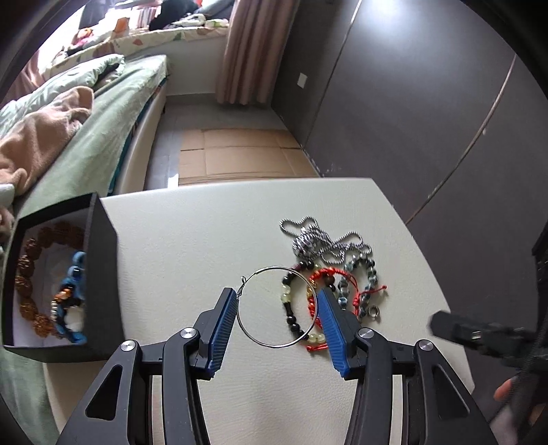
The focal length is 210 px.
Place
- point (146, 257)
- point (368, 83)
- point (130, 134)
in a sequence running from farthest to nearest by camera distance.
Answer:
point (368, 83), point (130, 134), point (146, 257)

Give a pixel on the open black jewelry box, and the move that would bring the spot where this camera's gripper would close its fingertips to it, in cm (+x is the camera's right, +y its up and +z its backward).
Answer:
(103, 260), offset (-12.5, 1.8, 1.6)

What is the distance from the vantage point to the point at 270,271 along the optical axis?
18.0cm

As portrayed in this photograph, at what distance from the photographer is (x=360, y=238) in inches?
8.80

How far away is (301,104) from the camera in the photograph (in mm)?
1066

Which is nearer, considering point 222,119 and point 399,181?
point 399,181

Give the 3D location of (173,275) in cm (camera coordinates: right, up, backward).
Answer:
(-8.4, -3.0, -15.7)

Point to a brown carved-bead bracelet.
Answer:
(26, 274)

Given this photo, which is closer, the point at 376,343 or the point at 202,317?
the point at 376,343

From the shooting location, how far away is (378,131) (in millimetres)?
627

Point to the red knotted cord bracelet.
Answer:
[324,276]

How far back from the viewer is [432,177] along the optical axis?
472 mm

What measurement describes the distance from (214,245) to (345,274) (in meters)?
0.118

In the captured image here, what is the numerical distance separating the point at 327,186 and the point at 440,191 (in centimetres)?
45.0

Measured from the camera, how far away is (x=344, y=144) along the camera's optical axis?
2.680ft

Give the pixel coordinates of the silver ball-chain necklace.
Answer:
(308, 240)

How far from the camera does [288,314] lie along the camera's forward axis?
0.523 feet

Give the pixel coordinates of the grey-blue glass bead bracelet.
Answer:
(368, 270)

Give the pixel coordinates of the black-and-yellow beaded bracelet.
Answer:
(287, 301)

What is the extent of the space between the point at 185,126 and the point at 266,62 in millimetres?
719

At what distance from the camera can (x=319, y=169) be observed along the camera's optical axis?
1.025 metres

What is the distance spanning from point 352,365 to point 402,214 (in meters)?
0.679

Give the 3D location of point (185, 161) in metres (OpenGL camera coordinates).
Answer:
(-0.431, 0.369, -0.897)
